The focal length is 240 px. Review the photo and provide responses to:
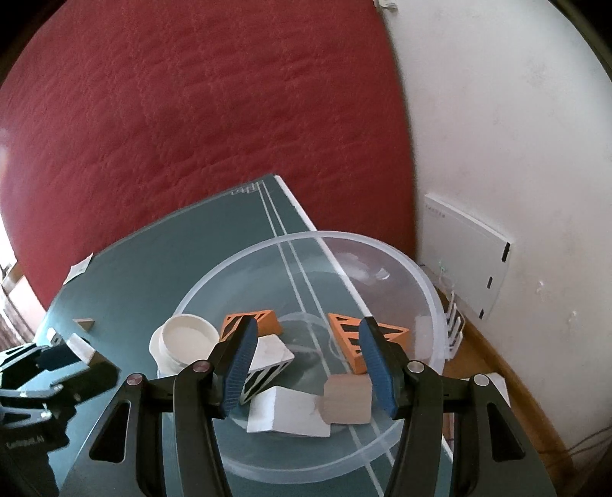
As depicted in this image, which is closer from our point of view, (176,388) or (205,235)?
(176,388)

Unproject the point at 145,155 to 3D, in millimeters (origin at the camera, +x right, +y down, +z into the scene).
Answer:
(-445, -288, 491)

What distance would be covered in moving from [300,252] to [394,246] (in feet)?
2.502

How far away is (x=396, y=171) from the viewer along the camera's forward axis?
29.61 inches

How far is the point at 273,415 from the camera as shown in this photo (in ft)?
0.365

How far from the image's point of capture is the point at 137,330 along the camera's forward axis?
8.98 inches

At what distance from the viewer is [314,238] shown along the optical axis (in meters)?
0.241

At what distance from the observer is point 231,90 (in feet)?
1.587

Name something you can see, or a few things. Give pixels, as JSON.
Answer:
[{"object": "clear plastic bowl", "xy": [386, 252]}]

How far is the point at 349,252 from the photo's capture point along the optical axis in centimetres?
22.6

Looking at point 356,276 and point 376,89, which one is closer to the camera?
point 356,276

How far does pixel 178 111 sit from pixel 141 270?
432 millimetres

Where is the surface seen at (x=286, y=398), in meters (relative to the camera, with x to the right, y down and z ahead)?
(-0.012, 0.084, 0.124)

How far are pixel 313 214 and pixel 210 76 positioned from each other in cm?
52.9

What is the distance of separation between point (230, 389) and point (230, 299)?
163mm

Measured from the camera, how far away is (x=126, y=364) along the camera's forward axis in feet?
0.613

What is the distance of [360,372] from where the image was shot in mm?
142
